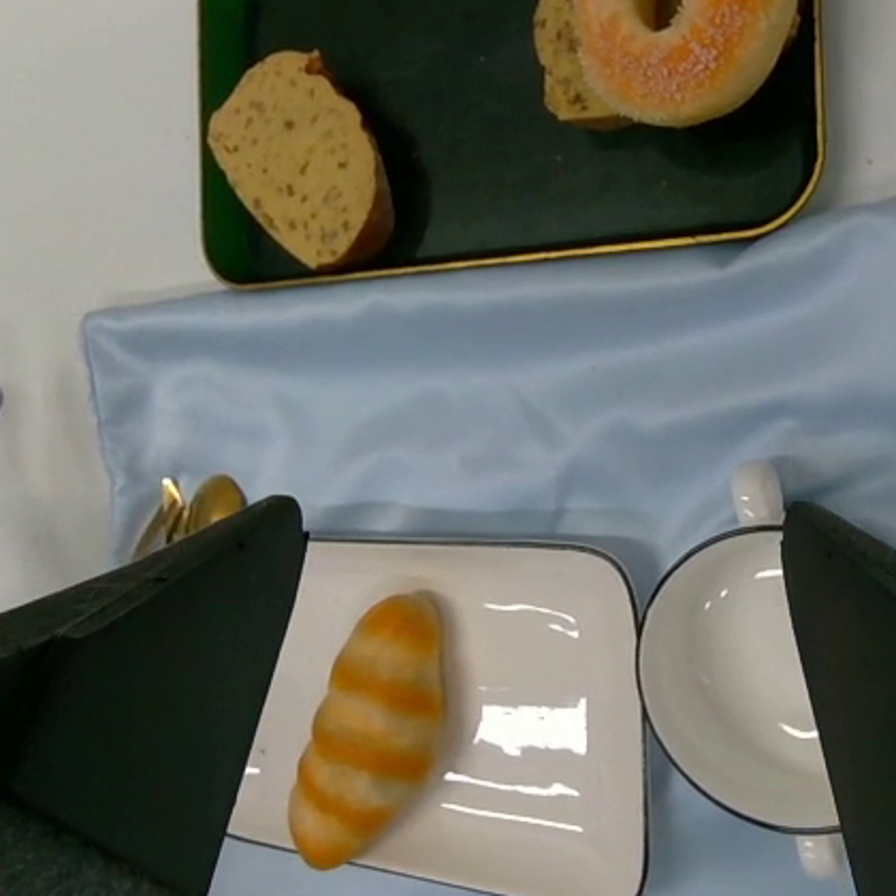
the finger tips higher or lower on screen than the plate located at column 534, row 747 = higher
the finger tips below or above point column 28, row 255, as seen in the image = below
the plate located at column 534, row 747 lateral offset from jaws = left 0.010 m
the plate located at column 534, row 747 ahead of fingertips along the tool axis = 0.040 m
